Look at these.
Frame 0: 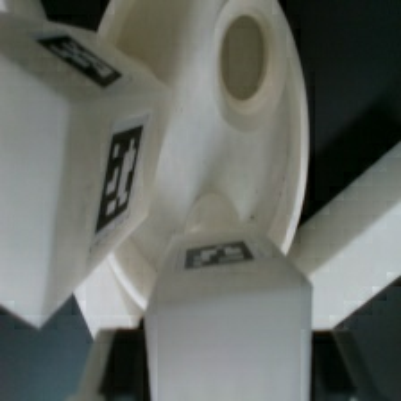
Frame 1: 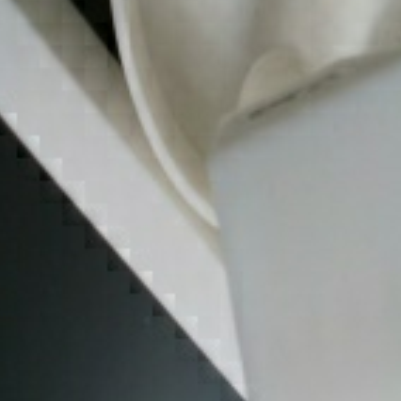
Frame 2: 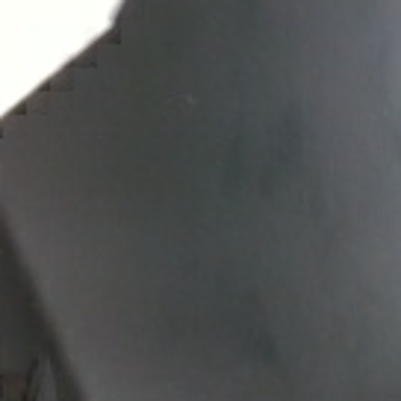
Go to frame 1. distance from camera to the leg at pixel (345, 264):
7 centimetres.
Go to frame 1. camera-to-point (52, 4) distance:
16 centimetres.
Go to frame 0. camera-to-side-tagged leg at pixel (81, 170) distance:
8 centimetres.
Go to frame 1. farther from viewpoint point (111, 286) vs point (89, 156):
Point (111, 286).
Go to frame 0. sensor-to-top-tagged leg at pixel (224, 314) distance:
5 centimetres.
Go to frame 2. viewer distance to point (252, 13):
14 centimetres.
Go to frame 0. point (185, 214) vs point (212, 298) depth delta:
10 centimetres.
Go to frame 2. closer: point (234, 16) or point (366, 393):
Point (234, 16).
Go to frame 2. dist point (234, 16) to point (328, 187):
4 centimetres.
